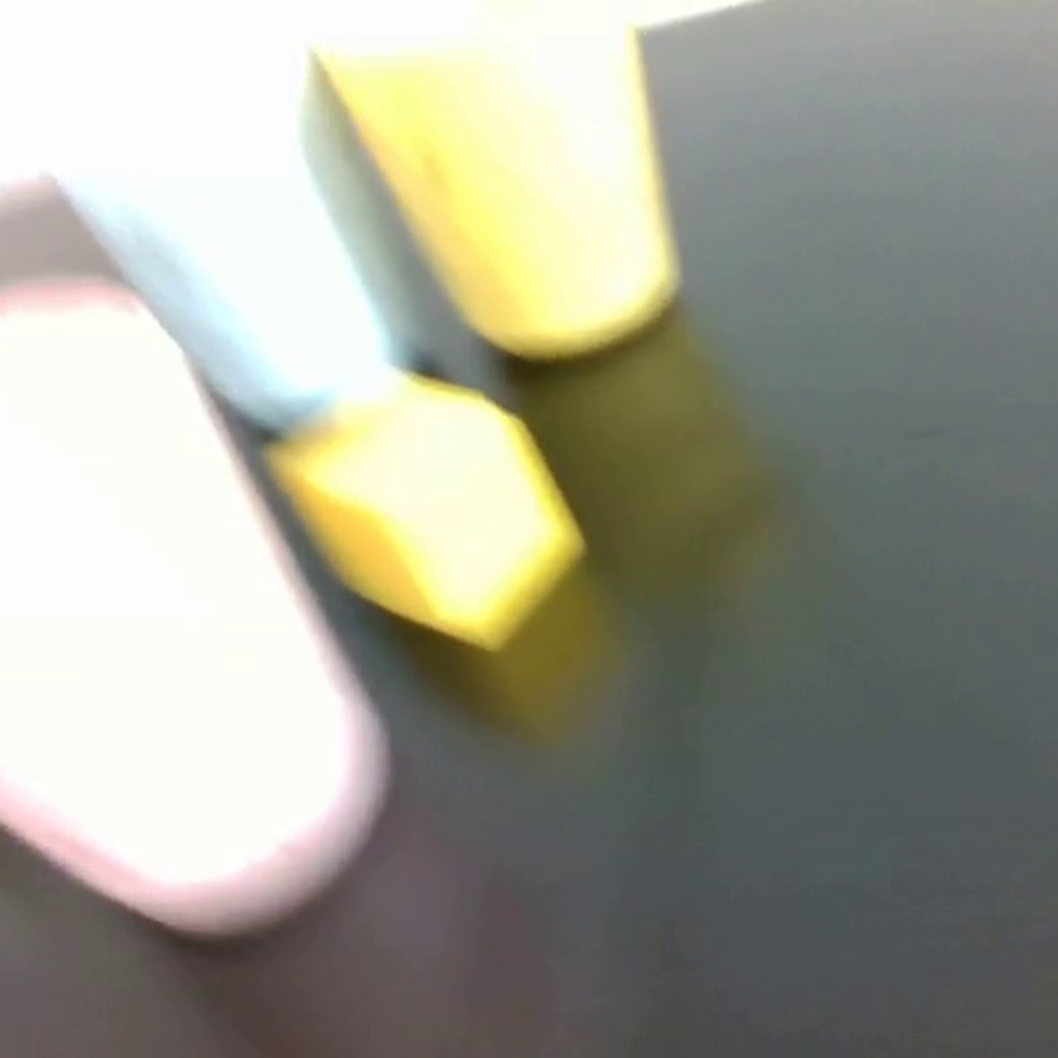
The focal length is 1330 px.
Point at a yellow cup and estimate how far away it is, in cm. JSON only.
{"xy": [505, 126], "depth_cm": 31.3}
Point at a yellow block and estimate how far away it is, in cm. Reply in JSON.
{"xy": [426, 494], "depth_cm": 26.8}
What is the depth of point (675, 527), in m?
0.296
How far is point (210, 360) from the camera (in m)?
0.365
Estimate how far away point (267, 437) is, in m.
0.376
